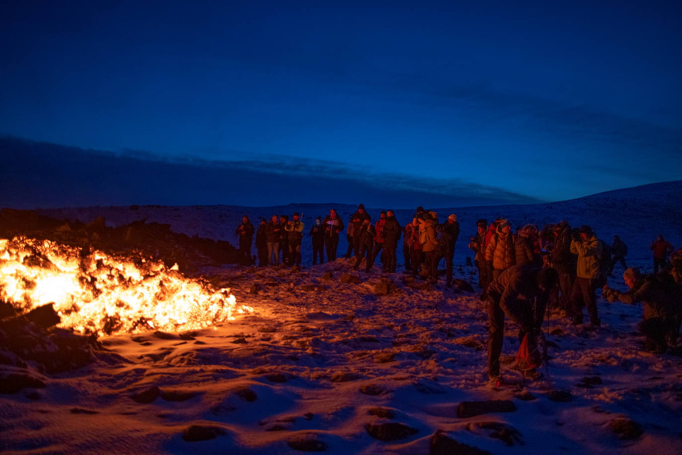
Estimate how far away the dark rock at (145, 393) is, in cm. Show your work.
Endpoints: (132, 399), (160, 389)
True size ≈ 29.7 cm
Size in the image = √((160 - 132)² + (399 - 389)²) = 30 px
Focal length ≈ 490 px
Depth = focal length · true size / size in the image = 490 · 29.7 / 30 = 485.1 cm
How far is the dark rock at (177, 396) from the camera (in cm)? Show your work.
Endpoints: (160, 393), (198, 393)
True size ≈ 39.0 cm
Size in the image = 198 - 160 = 38 px
Depth = focal length · true size / size in the image = 490 · 39.0 / 38 = 502.9 cm
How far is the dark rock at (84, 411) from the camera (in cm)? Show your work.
Endpoints: (69, 410), (98, 411)
True size ≈ 27.1 cm
Size in the image = √((98 - 69)² + (411 - 410)²) = 29 px
Depth = focal length · true size / size in the image = 490 · 27.1 / 29 = 457.9 cm
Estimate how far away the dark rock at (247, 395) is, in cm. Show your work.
Endpoints: (236, 389), (256, 399)
True size ≈ 22.9 cm
Size in the image = √((256 - 236)² + (399 - 389)²) = 22 px
Depth = focal length · true size / size in the image = 490 · 22.9 / 22 = 510.0 cm
